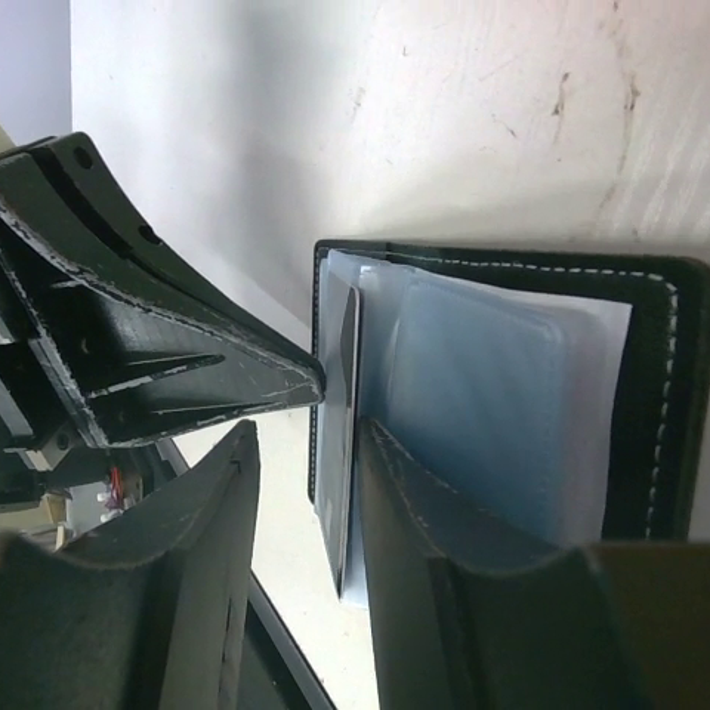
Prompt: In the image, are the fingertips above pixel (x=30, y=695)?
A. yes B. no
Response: A. yes

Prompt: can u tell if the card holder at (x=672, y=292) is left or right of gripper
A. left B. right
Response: B. right

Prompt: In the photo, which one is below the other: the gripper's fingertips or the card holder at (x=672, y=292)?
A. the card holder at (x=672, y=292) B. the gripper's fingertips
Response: B. the gripper's fingertips

